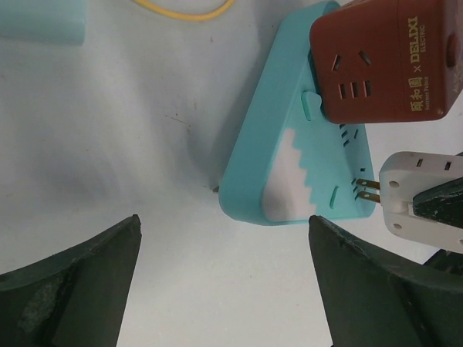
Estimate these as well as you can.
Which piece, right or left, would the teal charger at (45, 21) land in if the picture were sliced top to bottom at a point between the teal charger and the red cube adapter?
left

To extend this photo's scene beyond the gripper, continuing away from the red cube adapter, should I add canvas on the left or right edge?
left

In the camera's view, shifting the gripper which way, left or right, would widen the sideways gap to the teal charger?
right

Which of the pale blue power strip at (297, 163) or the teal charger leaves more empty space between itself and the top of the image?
the pale blue power strip

